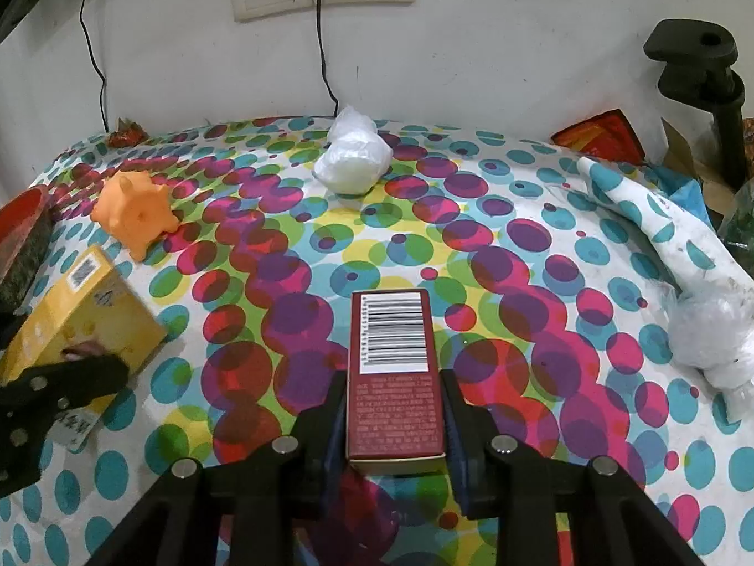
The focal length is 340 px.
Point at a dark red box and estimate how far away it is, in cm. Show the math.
Location: (393, 390)
Endpoints: (348, 381), (439, 381)
Size in the image = 439 - 348 = 91 px
Physical size ≈ 2.7 cm
Depth = focal length · physical size / size in the image = 340 · 2.7 / 91 = 10.1 cm
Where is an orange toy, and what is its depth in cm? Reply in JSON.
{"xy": [132, 210], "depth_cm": 15.9}
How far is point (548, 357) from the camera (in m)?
0.134
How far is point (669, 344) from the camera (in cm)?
13.2
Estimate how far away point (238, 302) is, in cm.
15.7
